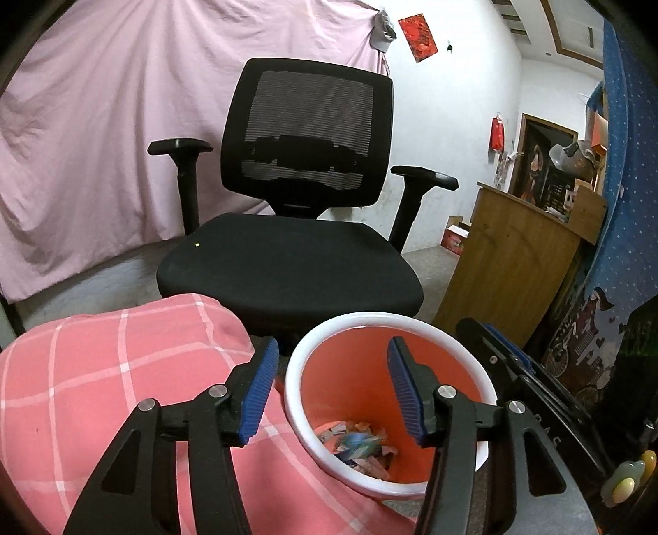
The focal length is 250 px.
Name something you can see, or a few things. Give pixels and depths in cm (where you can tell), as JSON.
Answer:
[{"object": "pink sheet", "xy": [103, 144]}, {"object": "black mesh office chair", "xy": [296, 255]}, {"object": "pink checked cloth", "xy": [103, 371]}, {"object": "wooden cabinet", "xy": [510, 264], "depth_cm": 67.2}]

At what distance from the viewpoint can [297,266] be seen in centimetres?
45.0

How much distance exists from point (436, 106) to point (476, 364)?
1711 mm

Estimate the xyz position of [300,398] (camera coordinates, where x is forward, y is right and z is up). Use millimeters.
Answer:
(239, -31, -125)

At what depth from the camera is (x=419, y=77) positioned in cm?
111.0

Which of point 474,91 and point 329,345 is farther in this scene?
point 474,91

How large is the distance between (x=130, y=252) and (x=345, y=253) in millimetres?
809

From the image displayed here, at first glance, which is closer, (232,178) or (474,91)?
(232,178)

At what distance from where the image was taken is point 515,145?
8.245ft

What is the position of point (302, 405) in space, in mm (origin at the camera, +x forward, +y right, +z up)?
(231, -29, -129)

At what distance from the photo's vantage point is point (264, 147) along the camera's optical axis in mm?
608

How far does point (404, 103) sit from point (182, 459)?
64.28 inches

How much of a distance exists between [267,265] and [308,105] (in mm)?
478

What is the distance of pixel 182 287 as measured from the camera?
0.338 meters

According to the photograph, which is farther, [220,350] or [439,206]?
[439,206]

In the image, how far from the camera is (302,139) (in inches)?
24.26

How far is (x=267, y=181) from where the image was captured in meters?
0.670

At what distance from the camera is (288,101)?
22.30 inches
